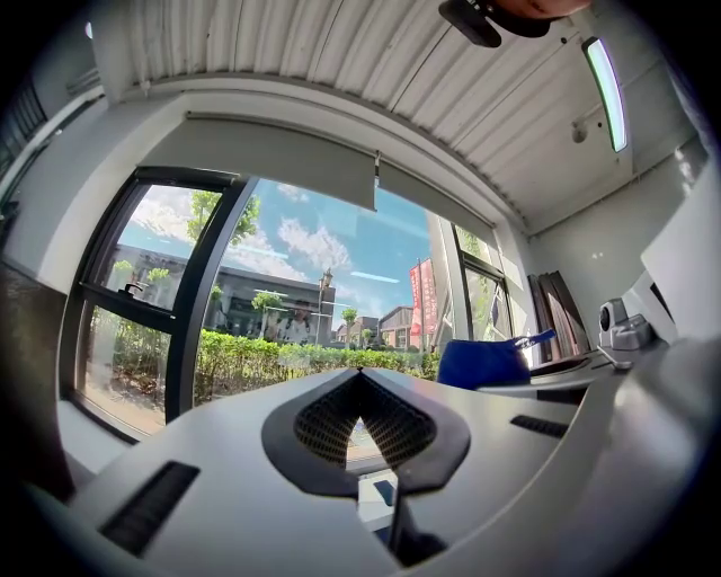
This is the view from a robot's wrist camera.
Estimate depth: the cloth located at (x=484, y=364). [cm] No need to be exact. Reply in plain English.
The cloth located at (x=484, y=364) has a depth from the camera of 10 cm.
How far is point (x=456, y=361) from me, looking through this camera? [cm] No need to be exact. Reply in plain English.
From the lens, point (x=456, y=361) is about 12 cm away.
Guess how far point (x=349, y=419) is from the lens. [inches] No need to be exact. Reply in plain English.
Relative to the camera, point (x=349, y=419) sits at a depth of 4 in.
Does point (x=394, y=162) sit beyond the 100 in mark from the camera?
No.
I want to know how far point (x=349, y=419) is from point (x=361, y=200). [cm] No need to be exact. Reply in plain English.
The Euclidean distance from point (x=349, y=419) to point (x=361, y=200) measures 112 cm.
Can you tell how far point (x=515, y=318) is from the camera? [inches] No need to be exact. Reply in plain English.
From the lens, point (x=515, y=318) is about 58 in away.
